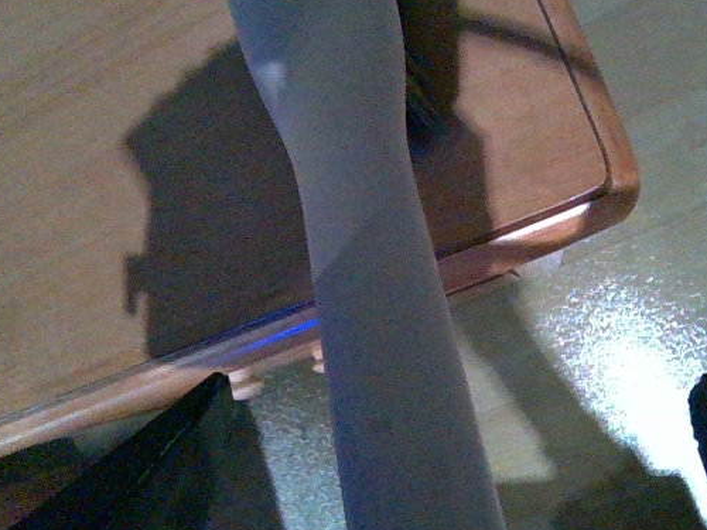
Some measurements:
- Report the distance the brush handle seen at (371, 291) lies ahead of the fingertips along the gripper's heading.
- about 0.009 meters
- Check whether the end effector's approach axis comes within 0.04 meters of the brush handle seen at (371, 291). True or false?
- true
